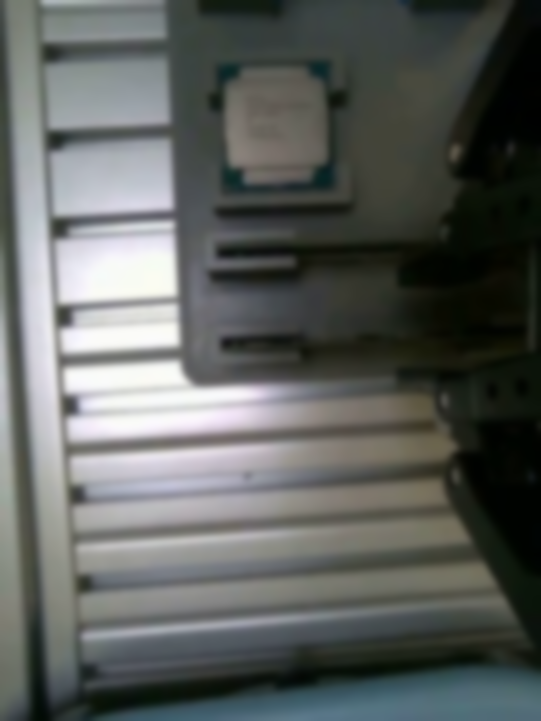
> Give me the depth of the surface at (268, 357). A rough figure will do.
About 17 centimetres
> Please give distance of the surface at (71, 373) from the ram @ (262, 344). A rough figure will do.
About 9 centimetres
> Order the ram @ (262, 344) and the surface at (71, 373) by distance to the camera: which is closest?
The ram @ (262, 344)
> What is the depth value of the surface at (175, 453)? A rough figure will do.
About 20 centimetres
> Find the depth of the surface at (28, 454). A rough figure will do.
About 20 centimetres
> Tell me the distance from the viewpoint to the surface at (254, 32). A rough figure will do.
About 19 centimetres
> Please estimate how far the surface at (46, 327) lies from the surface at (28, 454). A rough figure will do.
About 6 centimetres
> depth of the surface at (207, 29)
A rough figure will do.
About 19 centimetres
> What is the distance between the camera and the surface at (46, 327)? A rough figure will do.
About 20 centimetres
